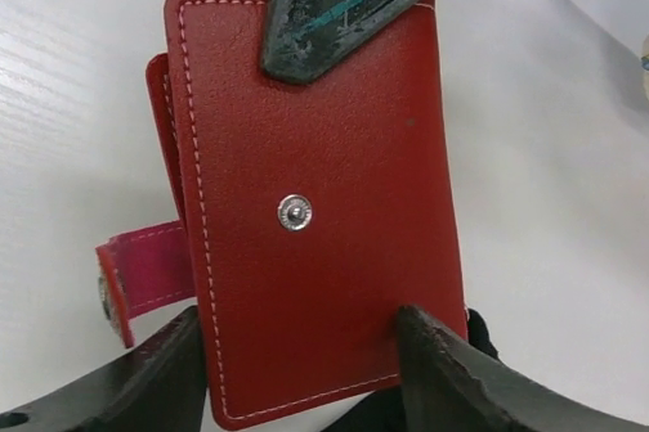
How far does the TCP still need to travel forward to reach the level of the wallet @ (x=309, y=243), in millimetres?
5
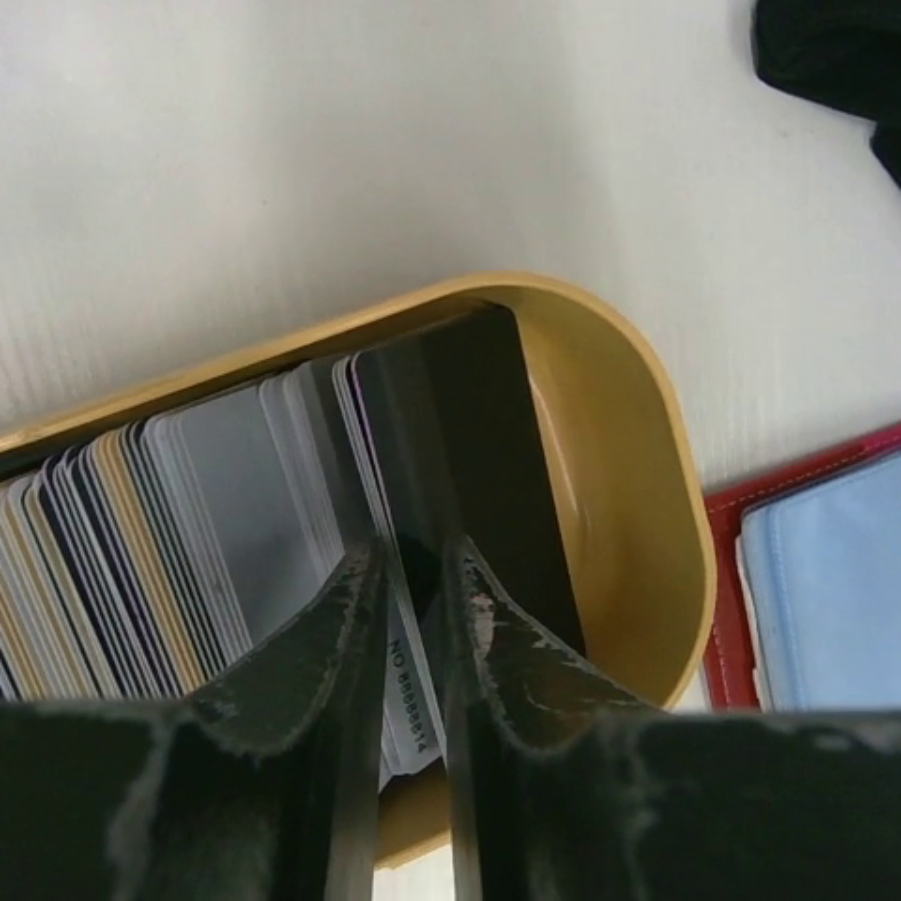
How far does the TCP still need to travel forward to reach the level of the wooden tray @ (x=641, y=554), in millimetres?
15
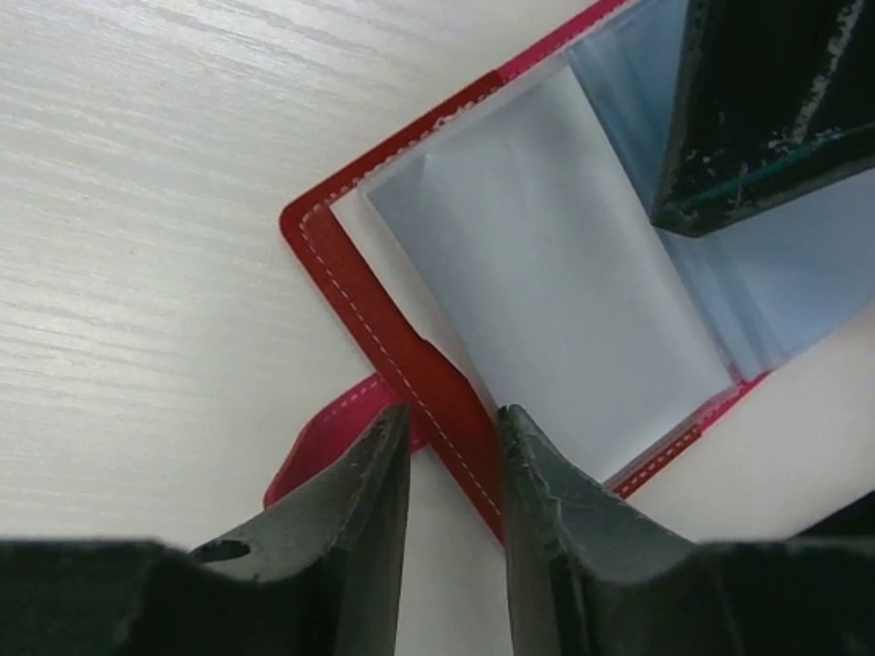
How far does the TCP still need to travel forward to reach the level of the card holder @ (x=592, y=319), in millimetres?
24
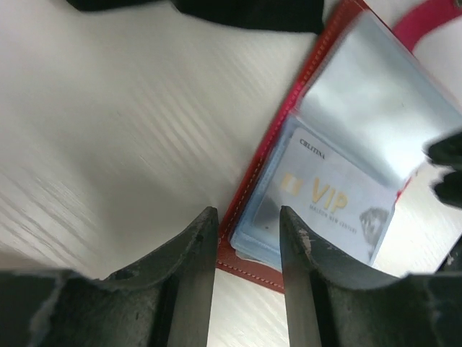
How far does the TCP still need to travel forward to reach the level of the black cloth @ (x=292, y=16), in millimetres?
75
